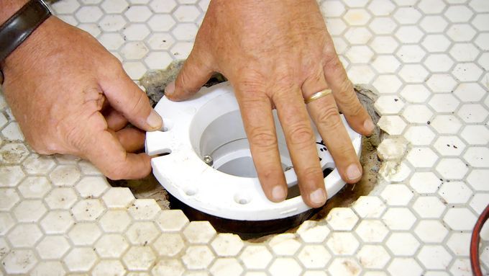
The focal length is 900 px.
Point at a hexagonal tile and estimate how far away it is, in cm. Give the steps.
Location: (24, 235)
Opposite edges: (7, 238), (42, 232)
Apparent span = sqrt((42 - 7)**2 + (238 - 232)**2) = 36 px
Actual span ~ 2.7 cm
Depth = focal length * actual span / apparent span = 900 * 2.7 / 36 = 67.5 cm
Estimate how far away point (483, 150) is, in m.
0.71
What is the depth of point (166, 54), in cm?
77.7
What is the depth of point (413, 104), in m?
0.74
